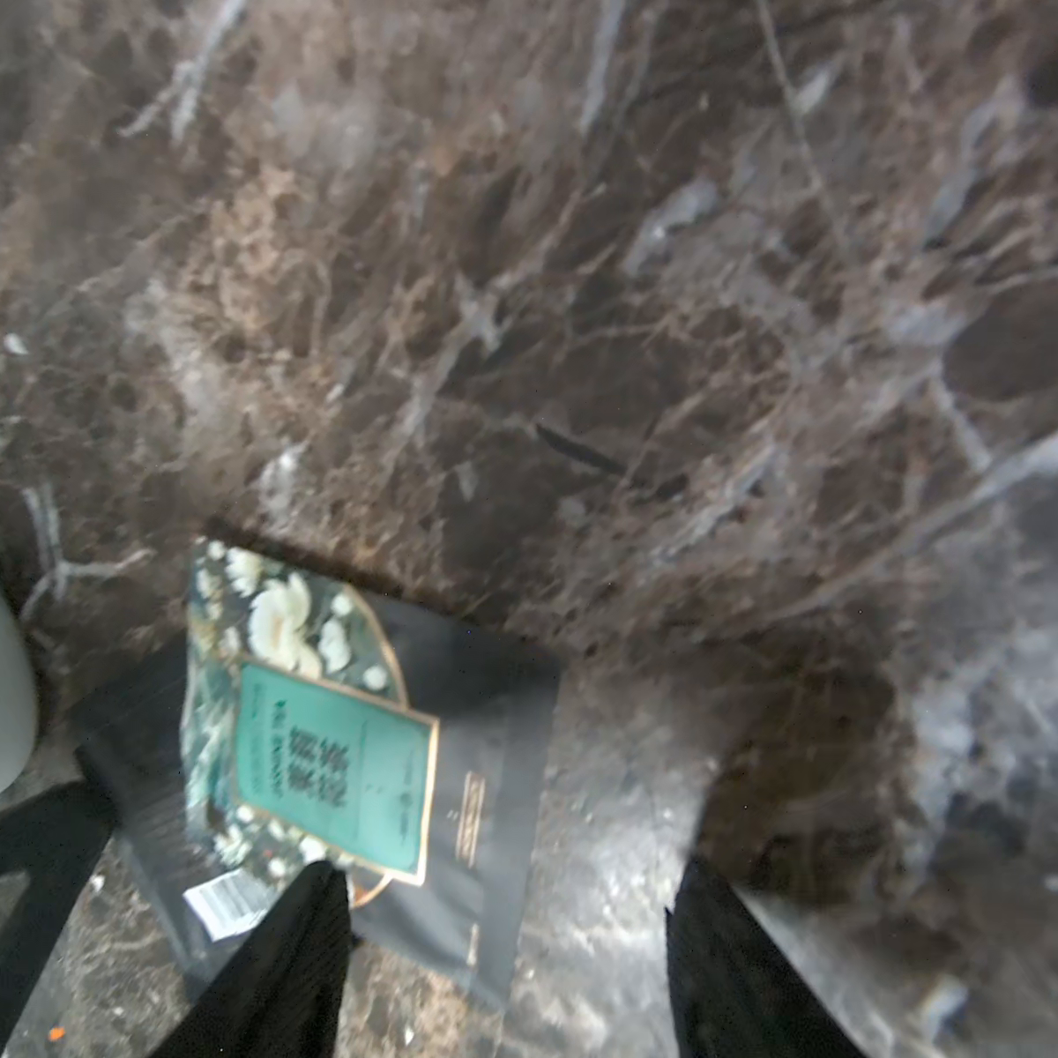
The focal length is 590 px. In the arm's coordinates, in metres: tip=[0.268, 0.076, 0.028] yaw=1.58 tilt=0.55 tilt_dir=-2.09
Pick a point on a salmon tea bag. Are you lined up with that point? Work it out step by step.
Salmon tea bag: pixel (363, 725)
Where the gripper would land: (550, 813)
Offset right in the image ≈ -0.041 m
Offset up in the image ≈ 0.008 m
Image right, in the arm's axes = (cos(yaw), sin(yaw)) = (cos(1.58), sin(1.58)) = (-0.009, 1.000)
Image up, in the arm's axes = (-sin(yaw), cos(yaw)) = (-1.000, -0.009)
Move = offset right × image right + offset up × image up = -0.041 × (-0.009, 1.000) + 0.008 × (-1.000, -0.009) = (-0.008, -0.041) m
New position = tip + move = (0.268, 0.076) + (-0.008, -0.041) = (0.260, 0.035) m
Distance to move = √((-0.008)² + (-0.041)²) = 0.042 m
Lined up (within 0.02 m)? 0.042 ≥ 0.02, so no
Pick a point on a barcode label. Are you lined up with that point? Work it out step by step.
Barcode label: pixel (228, 901)
Where the gripper would land: (550, 813)
Offset right in the image ≈ -0.091 m
Offset up in the image ≈ -0.052 m
Image right, in the arm's axes = (cos(yaw), sin(yaw)) = (cos(1.58), sin(1.58)) = (-0.009, 1.000)
Image up, in the arm's axes = (-sin(yaw), cos(yaw)) = (-1.000, -0.009)
Move = offset right × image right + offset up × image up = -0.091 × (-0.009, 1.000) + (-0.052) × (-1.000, -0.009) = (0.053, -0.091) m
New position = tip + move = (0.268, 0.076) + (0.053, -0.091) = (0.321, -0.015) m
Distance to move = √(0.053² + (-0.091)²) = 0.105 m
Lined up (within 0.02 m)? 0.105 ≥ 0.02, so no
